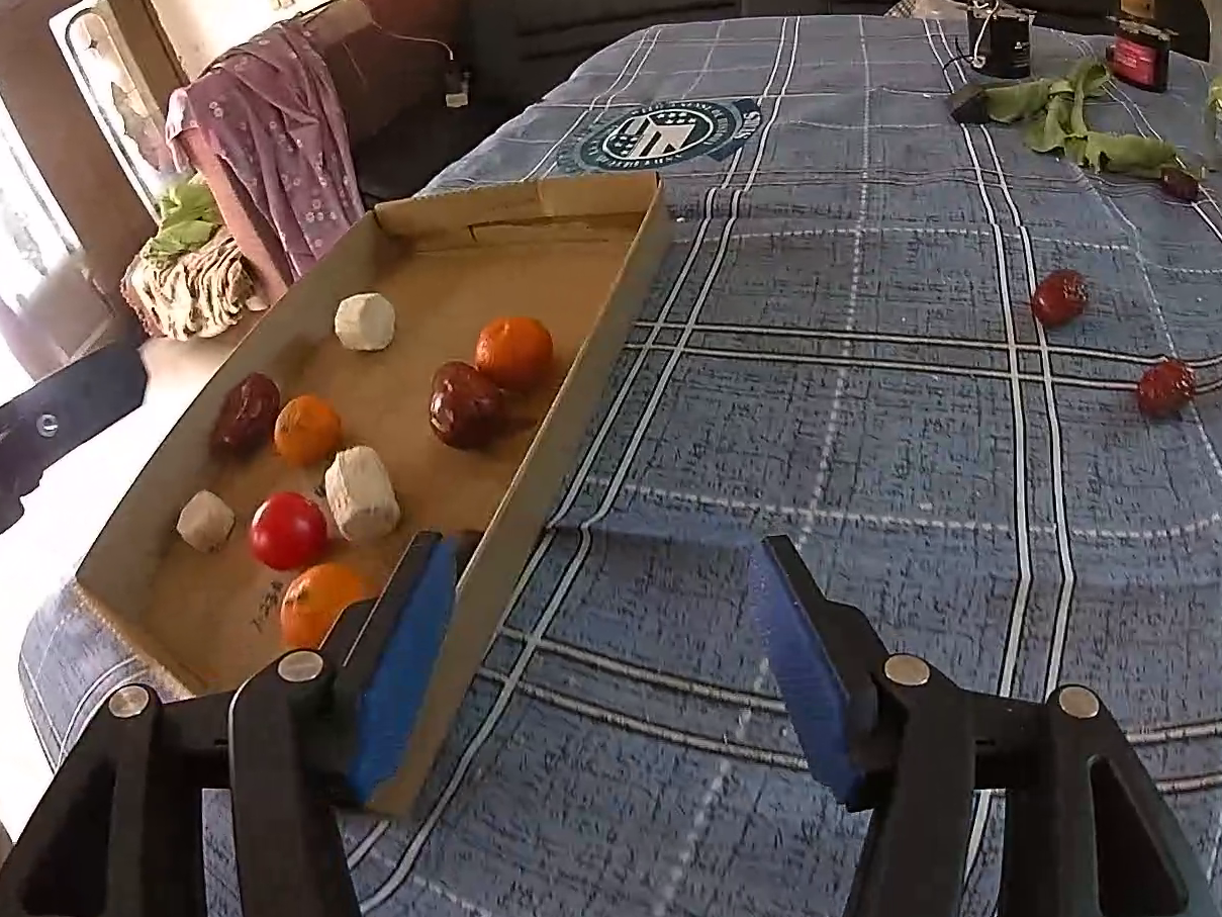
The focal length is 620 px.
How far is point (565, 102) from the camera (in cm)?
53.2
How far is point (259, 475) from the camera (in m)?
0.272
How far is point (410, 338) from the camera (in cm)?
31.9
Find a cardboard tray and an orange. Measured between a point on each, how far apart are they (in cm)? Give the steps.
Cardboard tray: at (566, 254), depth ≈ 33.6 cm
Orange: at (515, 346), depth ≈ 25.4 cm
Offset across the image ≈ 5.8 cm
Depth offset = 33.6 − 25.4 = 8.2 cm
Straight-line distance = √(offset across the image² + depth offset²) = √(5.8² + 8.2²) = 10.0 cm
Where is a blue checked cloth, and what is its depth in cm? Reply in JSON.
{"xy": [836, 368], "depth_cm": 23.1}
